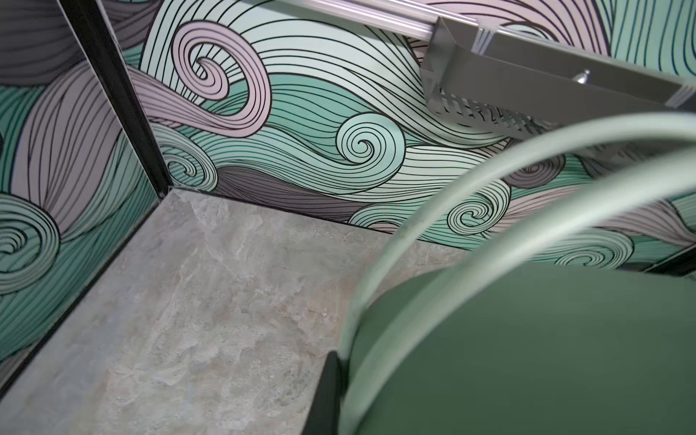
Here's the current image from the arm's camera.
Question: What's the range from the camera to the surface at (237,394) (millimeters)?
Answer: 356 millimeters.

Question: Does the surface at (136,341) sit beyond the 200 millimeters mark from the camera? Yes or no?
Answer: Yes.

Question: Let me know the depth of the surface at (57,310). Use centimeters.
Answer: 41.0 centimeters.

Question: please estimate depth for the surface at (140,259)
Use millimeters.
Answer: 453 millimeters.

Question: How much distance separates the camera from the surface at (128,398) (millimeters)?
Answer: 332 millimeters.

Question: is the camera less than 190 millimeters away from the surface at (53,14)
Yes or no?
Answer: No.

